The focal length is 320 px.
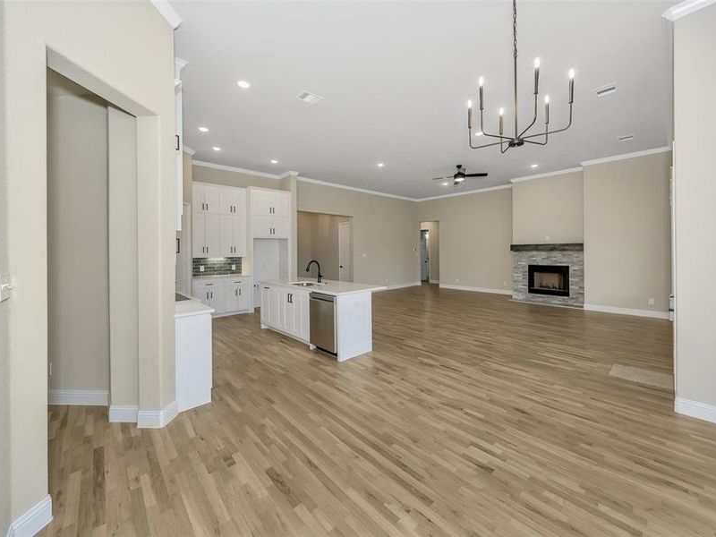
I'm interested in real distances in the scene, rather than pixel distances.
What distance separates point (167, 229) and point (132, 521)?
1.83 m

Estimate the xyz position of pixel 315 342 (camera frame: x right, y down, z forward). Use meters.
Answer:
(-0.57, 0.99, 4.28)

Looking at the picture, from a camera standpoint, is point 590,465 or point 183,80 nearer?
point 590,465

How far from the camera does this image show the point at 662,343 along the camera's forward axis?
4.39m

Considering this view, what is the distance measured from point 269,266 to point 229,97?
175 inches

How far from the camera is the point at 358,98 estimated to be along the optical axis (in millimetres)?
3845

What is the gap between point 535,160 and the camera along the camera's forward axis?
6544 millimetres

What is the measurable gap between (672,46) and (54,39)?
448cm

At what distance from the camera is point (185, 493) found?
5.87 feet

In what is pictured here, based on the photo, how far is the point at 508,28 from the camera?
8.52ft

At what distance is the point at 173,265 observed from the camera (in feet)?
8.40

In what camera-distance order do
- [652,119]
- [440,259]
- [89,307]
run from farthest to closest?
[440,259] > [652,119] > [89,307]

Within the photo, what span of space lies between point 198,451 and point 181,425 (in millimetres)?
438

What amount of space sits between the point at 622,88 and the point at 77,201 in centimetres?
568

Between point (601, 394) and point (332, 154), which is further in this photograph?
point (332, 154)

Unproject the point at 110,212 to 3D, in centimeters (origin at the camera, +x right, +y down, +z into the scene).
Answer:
(-195, -44, 253)

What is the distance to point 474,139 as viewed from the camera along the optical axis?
5229mm

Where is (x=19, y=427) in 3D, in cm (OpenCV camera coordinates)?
(-154, 72, 148)

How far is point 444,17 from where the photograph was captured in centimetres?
248

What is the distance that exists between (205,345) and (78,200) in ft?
5.35

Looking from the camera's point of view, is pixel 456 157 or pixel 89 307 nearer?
pixel 89 307

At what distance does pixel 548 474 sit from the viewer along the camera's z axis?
1.89m

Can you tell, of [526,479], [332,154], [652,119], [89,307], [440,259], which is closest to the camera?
[526,479]
